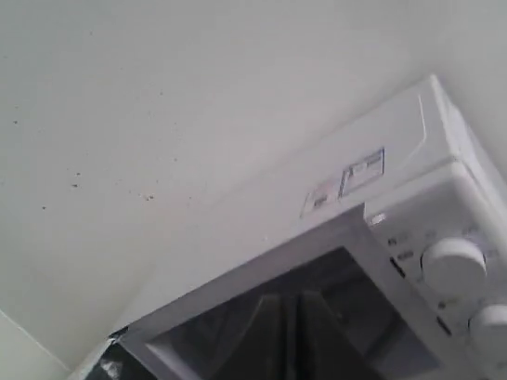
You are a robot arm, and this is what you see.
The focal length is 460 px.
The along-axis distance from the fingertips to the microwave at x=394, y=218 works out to 21.4 centimetres.
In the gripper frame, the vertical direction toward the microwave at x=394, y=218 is down.
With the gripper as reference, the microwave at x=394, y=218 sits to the right.
